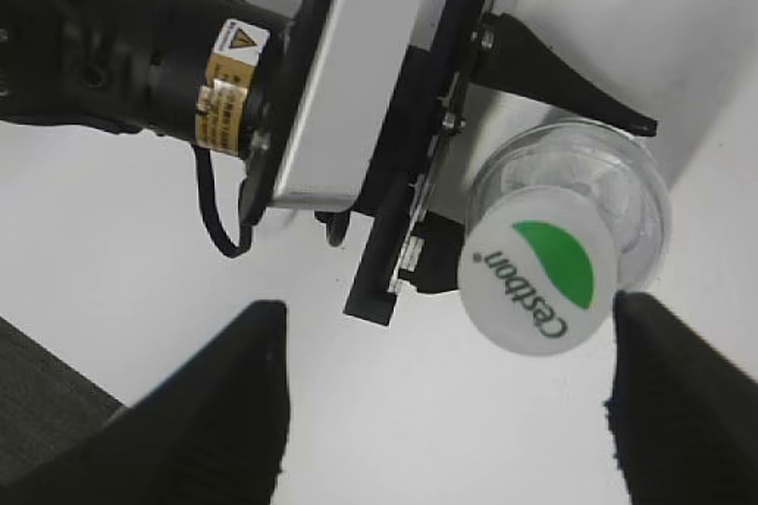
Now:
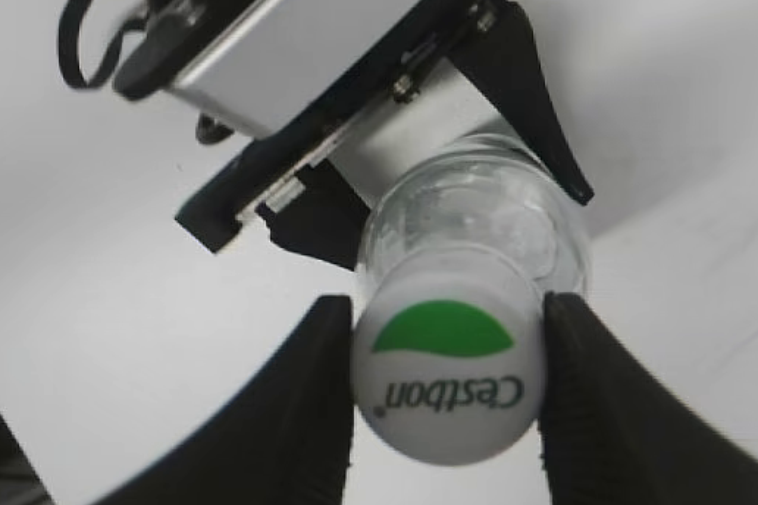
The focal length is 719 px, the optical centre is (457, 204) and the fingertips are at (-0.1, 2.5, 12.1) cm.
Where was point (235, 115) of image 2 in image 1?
[326, 197]
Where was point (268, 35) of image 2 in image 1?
[317, 129]
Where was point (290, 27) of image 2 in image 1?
[329, 115]
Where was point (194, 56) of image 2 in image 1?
[278, 169]
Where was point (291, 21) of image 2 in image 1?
[327, 110]
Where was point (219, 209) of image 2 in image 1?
[370, 288]
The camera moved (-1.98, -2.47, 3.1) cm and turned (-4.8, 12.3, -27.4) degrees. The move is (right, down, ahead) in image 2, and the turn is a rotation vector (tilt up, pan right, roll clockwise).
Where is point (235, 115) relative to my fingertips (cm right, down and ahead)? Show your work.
In image 1: (326, 197)
Lens distortion: small
Corrected for the turn = (326, 197) rotated by (4.8, -12.3, 27.4) degrees = (196, 34)
Disparity in y = 34 - 115 = -81 px
Pixels from centre = 34 - 204 = -170 px
Depth = (focal length · move down - pixels from centre · move ahead) / disparity = (719 · (-2.47) - (-170) · 3.1) / (-81) = (-1775.93 - (-527)) / (-81) = -1248.93 / (-81) = 15.4 cm
Right of the camera = (x - centre x) · depth / focal length = (235 - 457) · 15.4 / 719 = -4.8 cm
Down from the camera = (y - centre y) · depth / focal length = (115 - 204) · 15.4 / 719 = -1.9 cm
Offset = (right, down, depth) - fingertips = (-4.8, -1.9, 15.4) - (-0.1, 2.5, 12.1) = (-4.7, -4.4, 3.3) cm
Would the fingertips close on that exact spot? no
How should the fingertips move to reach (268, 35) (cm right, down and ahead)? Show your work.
In image 1: (317, 129)
Lens distortion: small
Corrected for the turn = (317, 129) rotated by (4.8, -12.3, 27.4) degrees = (220, -36)
Disparity in y = -36 - 35 = -71 px
Pixels from centre = -36 - 204 = -240 px
Depth = (focal length · move down - pixels from centre · move ahead) / disparity = (719 · (-2.47) - (-240) · 3.1) / (-71) = (-1775.93 - (-744)) / (-71) = -1031.93 / (-71) = 14.5 cm
Right of the camera = (x - centre x) · depth / focal length = (268 - 457) · 14.5 / 719 = -3.8 cm
Down from the camera = (y - centre y) · depth / focal length = (35 - 204) · 14.5 / 719 = -3.4 cm
Offset = (right, down, depth) - fingertips = (-3.8, -3.4, 14.5) - (-0.1, 2.5, 12.1) = (-3.7, -5.9, 2.4) cm
Would the fingertips close on that exact spot? no
